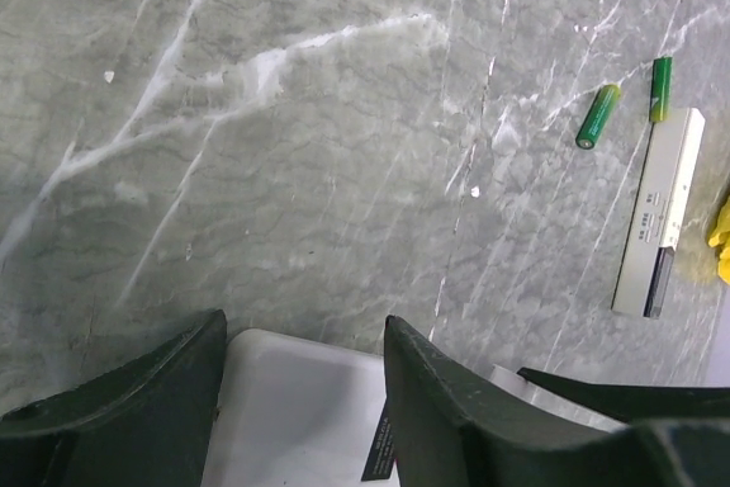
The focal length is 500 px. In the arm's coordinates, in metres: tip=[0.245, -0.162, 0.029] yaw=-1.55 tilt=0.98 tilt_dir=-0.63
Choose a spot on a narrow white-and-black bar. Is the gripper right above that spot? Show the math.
Narrow white-and-black bar: pixel (662, 212)
Where the gripper would land: (265, 311)
Offset right in the image ~ 0.320 m
Offset up in the image ~ 0.024 m
Image right, in the arm's axes = (cos(yaw), sin(yaw)) = (cos(-1.55), sin(-1.55)) = (0.021, -1.000)
Image up, in the arm's axes = (-sin(yaw), cos(yaw)) = (1.000, 0.021)
Move = offset right * image right + offset up * image up = 0.320 * (0.021, -1.000) + 0.024 * (1.000, 0.021) = (0.031, -0.319) m
Goal = tip + move = (0.245, -0.162) + (0.031, -0.319) = (0.276, -0.481) m
Length of the move = sqrt(0.031**2 + (-0.319)**2) = 0.321 m
Lined up (within 0.02 m)? 0.321 >= 0.02, so no
